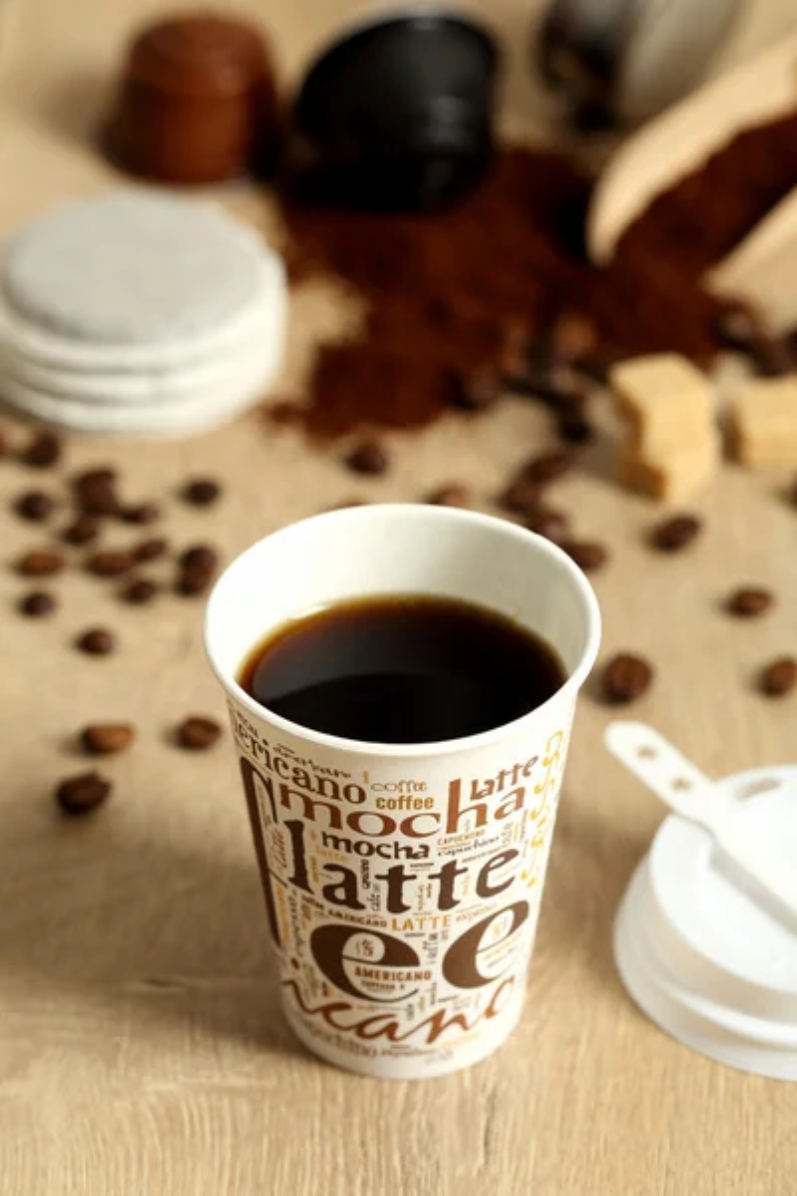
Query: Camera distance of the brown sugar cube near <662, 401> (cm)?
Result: I'd estimate 60.4 cm.
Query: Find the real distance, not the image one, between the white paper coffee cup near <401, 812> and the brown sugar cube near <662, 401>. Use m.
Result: That's roughly 0.238 m.
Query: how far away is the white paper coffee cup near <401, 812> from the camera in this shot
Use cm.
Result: 39.3 cm or so.
